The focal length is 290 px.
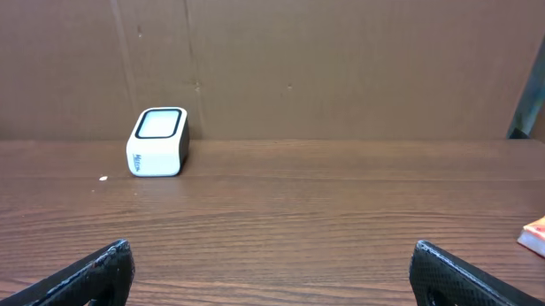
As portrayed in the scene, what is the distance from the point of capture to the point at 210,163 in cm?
54.7

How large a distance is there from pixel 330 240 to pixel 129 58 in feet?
1.706

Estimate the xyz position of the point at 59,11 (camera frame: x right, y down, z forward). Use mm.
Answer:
(-410, -272, 542)

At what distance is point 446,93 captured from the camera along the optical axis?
583 millimetres

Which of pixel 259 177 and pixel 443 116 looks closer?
pixel 259 177

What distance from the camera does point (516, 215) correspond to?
397mm

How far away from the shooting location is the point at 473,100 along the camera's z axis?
58.8 centimetres

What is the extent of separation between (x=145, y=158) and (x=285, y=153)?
259 mm

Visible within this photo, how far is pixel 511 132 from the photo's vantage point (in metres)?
0.616

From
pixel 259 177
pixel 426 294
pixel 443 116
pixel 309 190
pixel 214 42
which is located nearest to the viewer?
pixel 426 294

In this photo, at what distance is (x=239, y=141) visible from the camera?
63.1cm

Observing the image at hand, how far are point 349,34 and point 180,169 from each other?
40.2 centimetres

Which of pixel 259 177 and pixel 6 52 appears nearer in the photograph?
pixel 259 177

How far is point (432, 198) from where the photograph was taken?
435 millimetres

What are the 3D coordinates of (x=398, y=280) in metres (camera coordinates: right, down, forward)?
(0.133, 0.135, 0.303)

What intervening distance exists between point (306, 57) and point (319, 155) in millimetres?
193

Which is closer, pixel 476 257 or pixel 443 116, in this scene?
pixel 476 257

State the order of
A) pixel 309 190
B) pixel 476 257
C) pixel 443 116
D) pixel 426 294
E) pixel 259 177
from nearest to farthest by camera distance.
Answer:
pixel 426 294
pixel 476 257
pixel 309 190
pixel 259 177
pixel 443 116

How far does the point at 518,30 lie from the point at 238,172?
22.68 inches

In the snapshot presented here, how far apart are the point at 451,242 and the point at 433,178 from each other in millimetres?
161

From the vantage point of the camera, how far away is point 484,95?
58.3 centimetres

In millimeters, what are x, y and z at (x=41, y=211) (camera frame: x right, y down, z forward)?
(-340, 86, 415)

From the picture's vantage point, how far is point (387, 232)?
37.0cm
